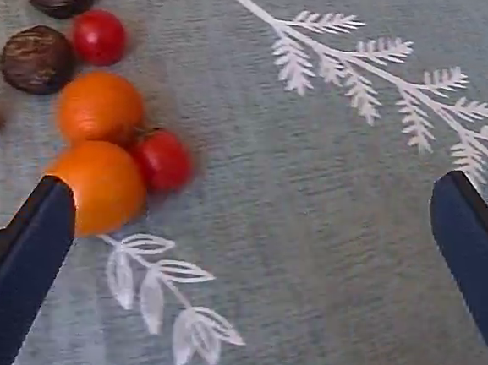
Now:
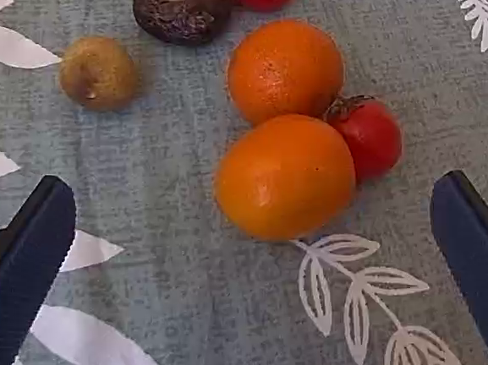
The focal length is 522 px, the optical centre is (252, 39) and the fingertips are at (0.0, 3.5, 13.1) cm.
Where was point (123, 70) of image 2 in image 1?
out of view
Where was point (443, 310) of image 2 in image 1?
[226, 297]
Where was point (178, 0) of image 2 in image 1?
[27, 58]
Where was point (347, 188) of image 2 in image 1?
[135, 198]
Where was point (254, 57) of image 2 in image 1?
[71, 100]
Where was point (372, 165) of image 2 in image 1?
[164, 181]
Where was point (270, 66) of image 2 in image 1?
[80, 106]
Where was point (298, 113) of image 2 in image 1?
[100, 141]
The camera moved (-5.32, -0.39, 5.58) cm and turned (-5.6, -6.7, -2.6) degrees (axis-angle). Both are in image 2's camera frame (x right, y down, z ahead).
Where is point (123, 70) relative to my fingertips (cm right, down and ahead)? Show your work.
In image 1: out of view, so can't triangulate
Depth by eye ≈ 17.2 cm
Right of the camera ≈ -4.4 cm
Down from the camera ≈ 1.0 cm
Offset = (right, down, depth) - fingertips = (-4.4, 1.0, 17.2) - (0.0, 3.5, 13.1) = (-4.4, -2.5, 4.1) cm
Between the fingers? no
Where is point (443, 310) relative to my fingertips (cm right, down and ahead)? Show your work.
In image 1: (226, 297)
Lens distortion: too large to triangulate
Depth by eye ≈ 14.4 cm
Right of the camera ≈ 6.2 cm
Down from the camera ≈ 8.8 cm
Offset = (right, down, depth) - fingertips = (6.2, 8.8, 14.4) - (0.0, 3.5, 13.1) = (6.2, 5.3, 1.3) cm
Between the fingers? no
